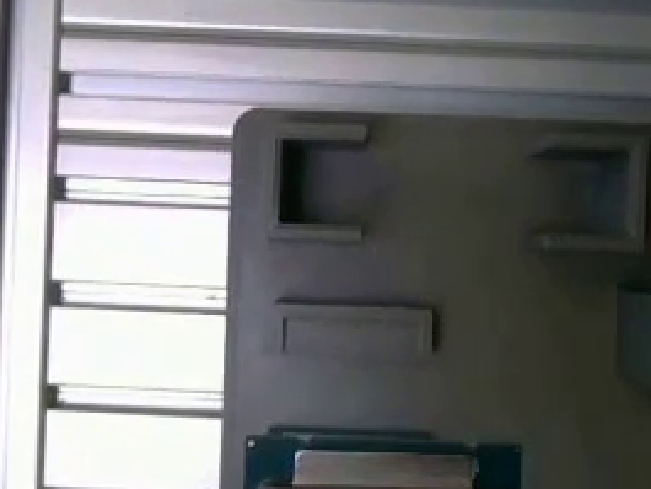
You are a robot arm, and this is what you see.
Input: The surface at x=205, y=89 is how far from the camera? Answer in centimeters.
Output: 36.6cm
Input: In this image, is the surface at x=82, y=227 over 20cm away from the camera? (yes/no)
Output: Yes
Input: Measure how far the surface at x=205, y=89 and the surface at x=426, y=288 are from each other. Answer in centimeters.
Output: 11.1cm
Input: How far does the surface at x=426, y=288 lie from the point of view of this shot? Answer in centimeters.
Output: 35.9cm
